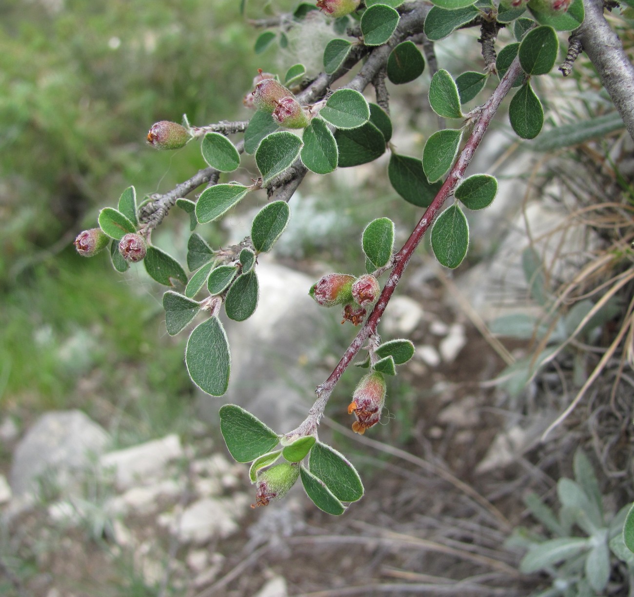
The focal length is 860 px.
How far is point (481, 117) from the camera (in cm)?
15.7
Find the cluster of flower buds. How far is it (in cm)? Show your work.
Pixel: (346, 294)
Edge pixels: (310, 289), (377, 298)
Size in the image = sqrt((377 - 310)^2 + (298 - 289)^2) = 68 px
True size ≈ 1.2 cm
Distance from the camera = focal length * true size / size in the image = 860 * 1.2 / 68 = 15.2 cm
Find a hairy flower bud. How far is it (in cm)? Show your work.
Pixel: (367, 402)
Edge pixels: (359, 433), (376, 371)
Size in the image = sqrt((376 - 359)^2 + (433 - 371)^2) = 64 px
True size ≈ 1.1 cm
Distance from the camera = focal length * true size / size in the image = 860 * 1.1 / 64 = 14.8 cm
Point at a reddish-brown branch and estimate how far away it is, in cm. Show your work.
Pixel: (411, 246)
Edge pixels: (297, 436), (518, 61)
Size in the image = sqrt((518 - 297)^2 + (436 - 61)^2) = 435 px
True size ≈ 7.7 cm
Distance from the camera = focal length * true size / size in the image = 860 * 7.7 / 435 = 15.2 cm
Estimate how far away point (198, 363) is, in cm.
14.9
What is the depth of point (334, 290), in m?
0.150
